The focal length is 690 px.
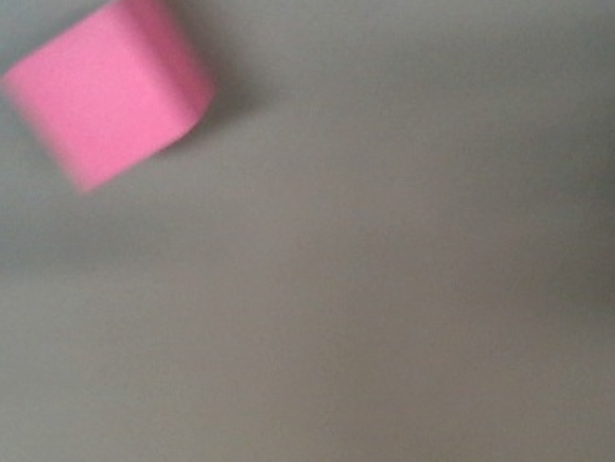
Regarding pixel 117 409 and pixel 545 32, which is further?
pixel 117 409

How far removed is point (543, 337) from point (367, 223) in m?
0.135

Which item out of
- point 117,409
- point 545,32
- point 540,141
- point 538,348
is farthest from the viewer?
point 117,409

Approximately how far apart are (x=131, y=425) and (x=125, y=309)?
9.2cm

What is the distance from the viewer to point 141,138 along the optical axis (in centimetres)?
30.4

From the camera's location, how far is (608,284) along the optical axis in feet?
1.291

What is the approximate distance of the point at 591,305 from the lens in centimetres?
40.1

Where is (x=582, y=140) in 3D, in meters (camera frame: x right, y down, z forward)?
(0.145, -0.048, 0.359)

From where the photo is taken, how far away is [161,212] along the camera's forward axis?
386 millimetres

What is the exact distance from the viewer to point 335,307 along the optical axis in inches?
16.07

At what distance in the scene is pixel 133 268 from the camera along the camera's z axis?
403 millimetres

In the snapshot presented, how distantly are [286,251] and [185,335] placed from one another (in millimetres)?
87

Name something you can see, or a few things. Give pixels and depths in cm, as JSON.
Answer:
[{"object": "red cube", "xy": [110, 83], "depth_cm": 29.5}]

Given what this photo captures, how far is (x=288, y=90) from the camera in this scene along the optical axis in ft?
1.164

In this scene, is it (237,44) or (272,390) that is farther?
(272,390)

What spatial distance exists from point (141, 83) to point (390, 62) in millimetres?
124

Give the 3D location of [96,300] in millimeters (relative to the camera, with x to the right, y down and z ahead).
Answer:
(-126, 42, 413)

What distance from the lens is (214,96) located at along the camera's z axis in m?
0.357
